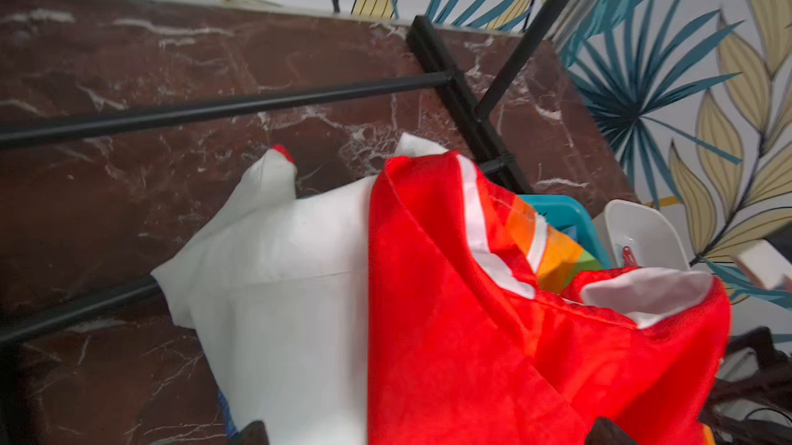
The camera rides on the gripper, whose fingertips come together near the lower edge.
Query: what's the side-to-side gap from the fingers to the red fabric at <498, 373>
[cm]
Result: 4.0 centimetres right, roughly.
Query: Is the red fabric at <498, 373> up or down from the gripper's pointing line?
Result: Move the gripper down.
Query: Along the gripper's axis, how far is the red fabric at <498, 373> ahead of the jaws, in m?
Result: About 0.072 metres.
